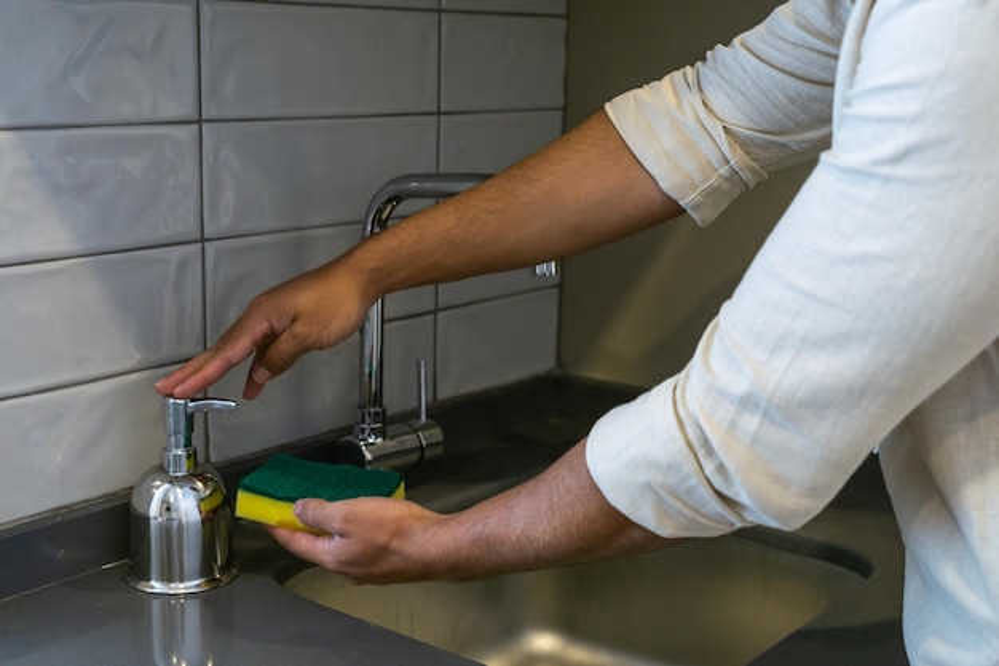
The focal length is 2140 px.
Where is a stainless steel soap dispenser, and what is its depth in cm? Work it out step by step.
Location: (181, 513)
Opposite edges: (176, 593), (189, 400)
Size in the image = √((189 − 176)² + (593 − 400)²) = 193 px
True size ≈ 14.8 cm
Distance from the camera = focal length × true size / size in the image = 2140 × 14.8 / 193 = 164.1 cm
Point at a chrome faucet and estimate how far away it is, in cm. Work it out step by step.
Location: (369, 401)
Opposite edges: (382, 465), (423, 174)
Size in the image = √((423 − 382)² + (465 − 174)²) = 294 px
True size ≈ 25.4 cm
Distance from the camera = focal length × true size / size in the image = 2140 × 25.4 / 294 = 184.9 cm
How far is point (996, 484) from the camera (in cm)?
131.9
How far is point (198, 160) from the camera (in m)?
1.743
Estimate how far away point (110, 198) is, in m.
1.672
